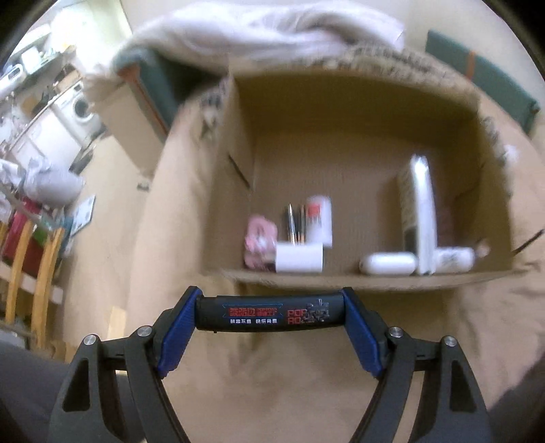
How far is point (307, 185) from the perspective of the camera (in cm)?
22.0

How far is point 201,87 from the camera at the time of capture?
1.510 feet

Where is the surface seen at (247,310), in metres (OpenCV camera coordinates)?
(-0.012, 0.041, 0.104)

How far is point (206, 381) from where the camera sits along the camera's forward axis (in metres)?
0.155

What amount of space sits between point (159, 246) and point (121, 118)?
713mm

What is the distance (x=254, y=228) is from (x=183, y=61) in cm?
50.6

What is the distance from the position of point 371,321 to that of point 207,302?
81 mm

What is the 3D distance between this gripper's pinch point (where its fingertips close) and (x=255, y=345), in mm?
77

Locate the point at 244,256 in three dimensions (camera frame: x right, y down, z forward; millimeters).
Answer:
(-24, 23, 194)

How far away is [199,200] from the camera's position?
253 mm

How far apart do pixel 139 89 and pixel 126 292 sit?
78.6cm

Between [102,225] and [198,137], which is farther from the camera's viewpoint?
[102,225]

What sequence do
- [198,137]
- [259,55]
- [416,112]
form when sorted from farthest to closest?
[259,55], [198,137], [416,112]

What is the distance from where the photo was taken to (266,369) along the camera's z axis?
0.514 feet

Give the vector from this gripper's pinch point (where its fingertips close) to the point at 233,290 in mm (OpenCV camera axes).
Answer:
(-35, 22, 64)

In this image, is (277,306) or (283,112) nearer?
(277,306)

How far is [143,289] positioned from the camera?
21.0cm

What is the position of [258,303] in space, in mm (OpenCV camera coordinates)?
(-6, 38, 106)

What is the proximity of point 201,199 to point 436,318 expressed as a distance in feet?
0.988

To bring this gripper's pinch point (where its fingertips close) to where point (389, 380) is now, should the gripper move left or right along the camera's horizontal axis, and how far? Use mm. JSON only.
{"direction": "right", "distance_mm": 38}

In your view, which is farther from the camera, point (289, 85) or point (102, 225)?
point (102, 225)

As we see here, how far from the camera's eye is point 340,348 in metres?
0.156

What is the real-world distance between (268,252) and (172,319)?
11.9 centimetres

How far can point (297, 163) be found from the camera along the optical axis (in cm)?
22.6

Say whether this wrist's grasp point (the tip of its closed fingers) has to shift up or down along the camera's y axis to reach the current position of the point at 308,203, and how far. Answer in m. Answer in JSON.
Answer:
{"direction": "up", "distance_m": 0.063}

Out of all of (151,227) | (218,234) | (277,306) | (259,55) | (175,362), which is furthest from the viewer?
(259,55)

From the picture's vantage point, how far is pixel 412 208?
0.180 m
